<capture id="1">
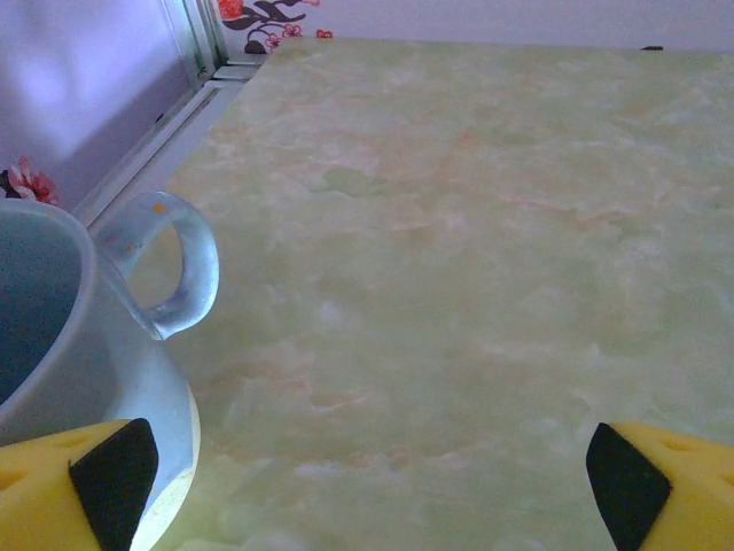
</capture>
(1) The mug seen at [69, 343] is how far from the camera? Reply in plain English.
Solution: About 3.5 in.
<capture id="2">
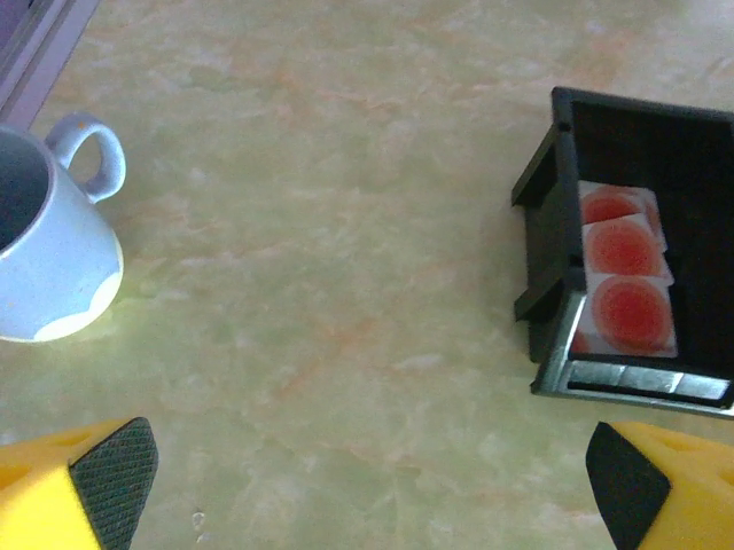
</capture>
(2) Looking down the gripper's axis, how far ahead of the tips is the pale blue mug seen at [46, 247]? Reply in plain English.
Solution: Roughly 4.4 in.
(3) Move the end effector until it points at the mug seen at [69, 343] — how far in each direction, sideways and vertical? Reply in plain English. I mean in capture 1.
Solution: 2.4 in left and 0.6 in up, then it's aligned.
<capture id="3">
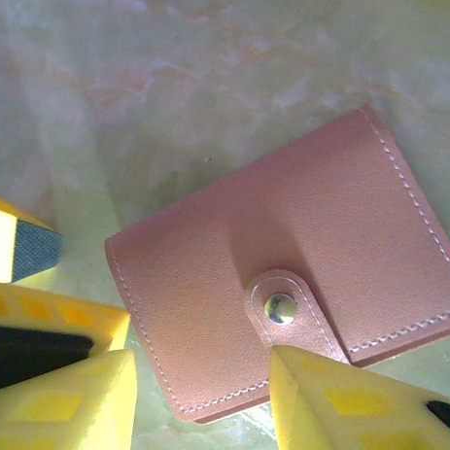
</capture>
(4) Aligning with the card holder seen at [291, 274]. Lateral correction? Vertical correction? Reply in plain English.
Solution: Just 1.1 in right and 0.2 in up.
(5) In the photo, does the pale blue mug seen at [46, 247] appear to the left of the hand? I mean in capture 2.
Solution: Yep.
